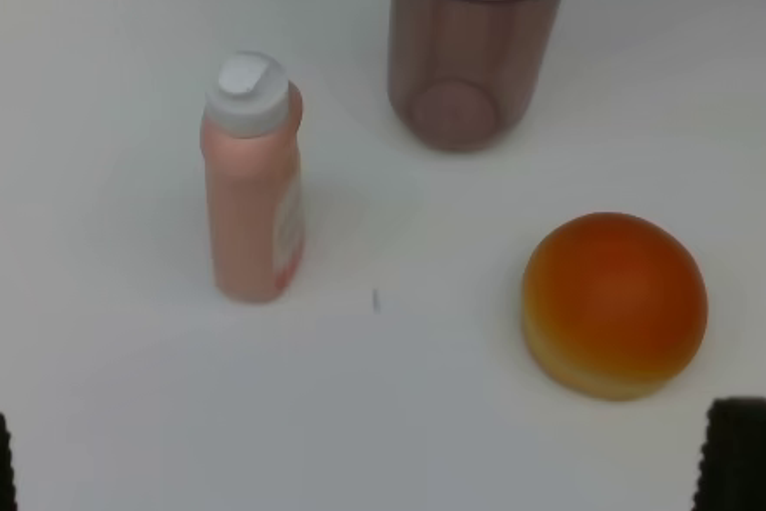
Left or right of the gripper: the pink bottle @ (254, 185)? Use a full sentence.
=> The side of the gripper that the pink bottle @ (254, 185) is on is the left.
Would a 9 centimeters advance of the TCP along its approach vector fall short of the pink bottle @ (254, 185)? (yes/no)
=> Yes.
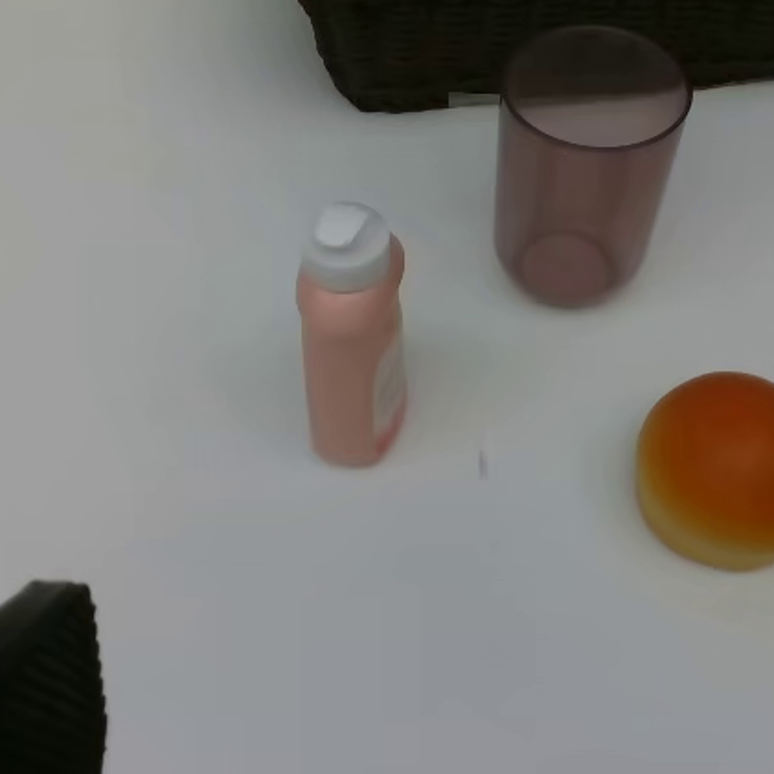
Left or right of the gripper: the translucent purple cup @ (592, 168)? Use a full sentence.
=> The side of the gripper that the translucent purple cup @ (592, 168) is on is the right.
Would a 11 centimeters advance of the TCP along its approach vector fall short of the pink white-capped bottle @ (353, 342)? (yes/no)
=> Yes.
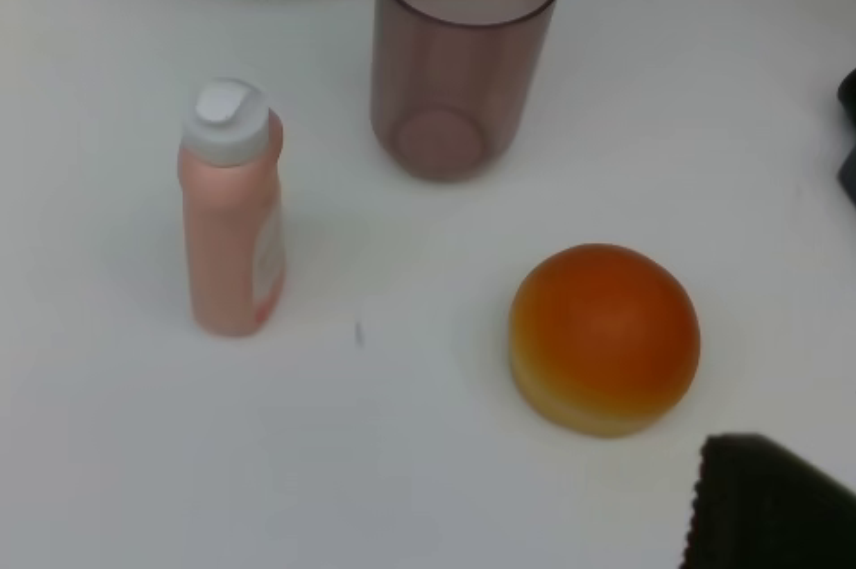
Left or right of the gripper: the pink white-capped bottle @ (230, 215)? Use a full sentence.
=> The side of the gripper that the pink white-capped bottle @ (230, 215) is on is the left.
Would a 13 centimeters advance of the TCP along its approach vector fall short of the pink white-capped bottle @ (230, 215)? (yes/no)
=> Yes.
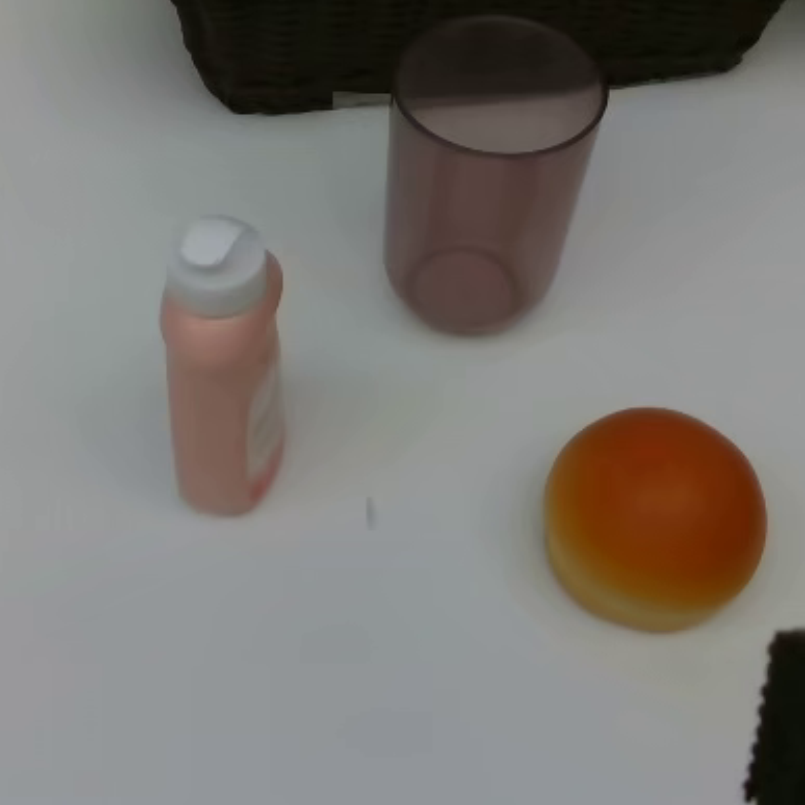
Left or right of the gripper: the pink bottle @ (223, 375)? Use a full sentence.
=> The side of the gripper that the pink bottle @ (223, 375) is on is the left.
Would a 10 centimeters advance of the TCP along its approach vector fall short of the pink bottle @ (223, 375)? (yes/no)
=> Yes.
